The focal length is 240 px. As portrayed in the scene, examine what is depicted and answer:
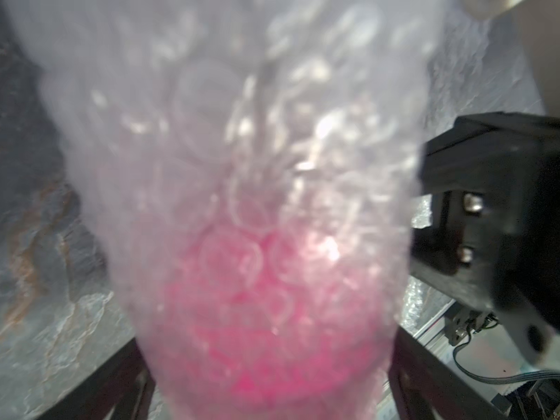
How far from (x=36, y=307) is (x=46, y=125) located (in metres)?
0.07

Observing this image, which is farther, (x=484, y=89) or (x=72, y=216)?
(x=484, y=89)

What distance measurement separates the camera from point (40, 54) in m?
0.07

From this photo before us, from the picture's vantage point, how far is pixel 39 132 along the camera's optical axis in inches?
3.00

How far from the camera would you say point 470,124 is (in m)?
0.10

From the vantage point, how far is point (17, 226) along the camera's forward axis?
8.2cm

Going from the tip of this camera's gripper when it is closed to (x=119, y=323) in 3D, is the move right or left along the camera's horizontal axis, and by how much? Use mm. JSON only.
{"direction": "left", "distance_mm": 74}

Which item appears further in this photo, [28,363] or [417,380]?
[28,363]

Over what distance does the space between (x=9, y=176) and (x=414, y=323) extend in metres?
0.33

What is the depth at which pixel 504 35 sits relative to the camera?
0.543 ft

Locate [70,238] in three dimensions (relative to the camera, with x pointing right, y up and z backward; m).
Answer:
(-0.086, -0.011, -0.091)

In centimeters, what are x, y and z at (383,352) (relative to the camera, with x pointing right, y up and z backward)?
(3.5, -4.5, -8.2)

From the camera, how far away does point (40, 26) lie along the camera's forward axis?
6.8cm

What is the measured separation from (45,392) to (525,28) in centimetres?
35.4

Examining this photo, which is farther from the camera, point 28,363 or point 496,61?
point 496,61

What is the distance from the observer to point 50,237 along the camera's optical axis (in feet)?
0.29

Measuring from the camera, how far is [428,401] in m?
0.07

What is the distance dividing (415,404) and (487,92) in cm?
20.0

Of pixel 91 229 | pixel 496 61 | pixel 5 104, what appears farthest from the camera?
pixel 496 61

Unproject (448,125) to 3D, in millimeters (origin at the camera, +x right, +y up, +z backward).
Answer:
(117, 56, -172)

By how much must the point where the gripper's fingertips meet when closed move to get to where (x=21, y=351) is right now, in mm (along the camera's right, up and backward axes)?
(-108, -9, -1)

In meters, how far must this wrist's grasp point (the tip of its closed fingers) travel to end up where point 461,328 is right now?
0.33

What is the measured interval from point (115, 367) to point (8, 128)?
81 millimetres

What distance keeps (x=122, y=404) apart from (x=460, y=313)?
1.145ft

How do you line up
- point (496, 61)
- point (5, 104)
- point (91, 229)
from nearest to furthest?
point (5, 104)
point (91, 229)
point (496, 61)

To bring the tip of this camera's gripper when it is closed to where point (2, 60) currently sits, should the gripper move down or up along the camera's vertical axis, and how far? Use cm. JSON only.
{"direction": "up", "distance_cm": 9.3}

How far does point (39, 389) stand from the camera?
0.346 feet
